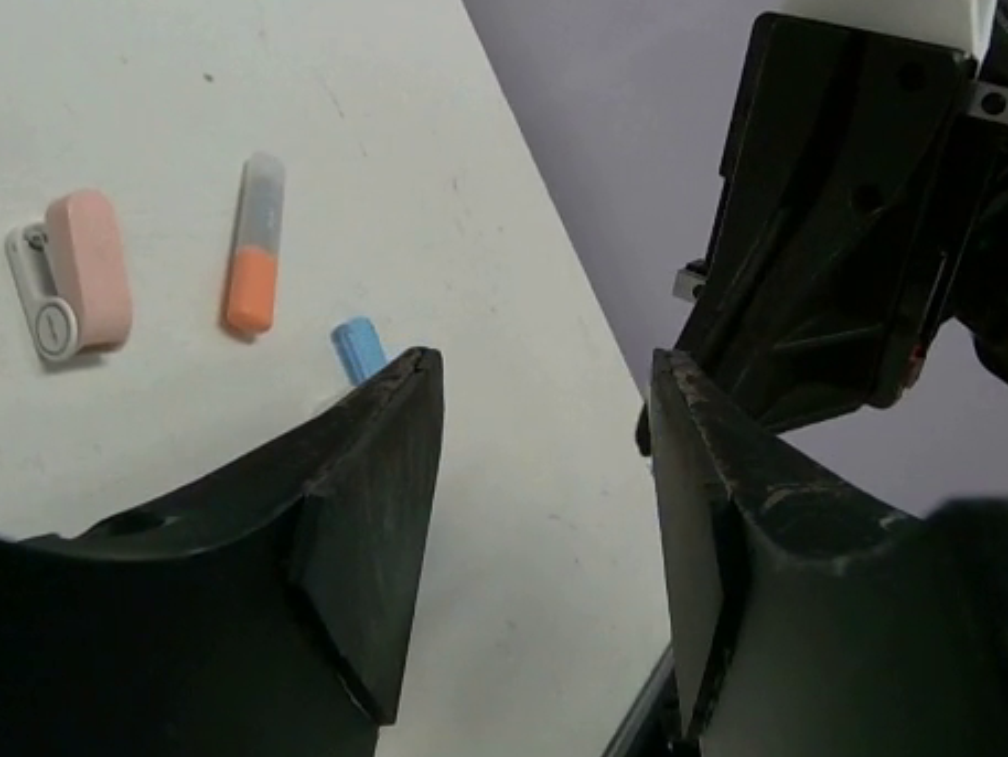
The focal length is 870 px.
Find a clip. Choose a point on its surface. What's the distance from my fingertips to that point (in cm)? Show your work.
Where the fingertips would meet: at (543, 368), depth ≈ 14.9 cm
Clip: at (65, 257), depth ≈ 34.5 cm
Forward = object depth − fingertip depth = 34.5 − 14.9 = 19.6 cm
Right of the fingertips ≈ -19.9 cm
Down from the fingertips ≈ -2.2 cm
Total distance = √(forward² + right² + down²) = √(19.6² + (-19.9)² + (-2.2)²) = 28.0 cm
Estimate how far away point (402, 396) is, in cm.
11.6
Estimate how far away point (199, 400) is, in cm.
40.9
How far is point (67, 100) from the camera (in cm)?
41.3
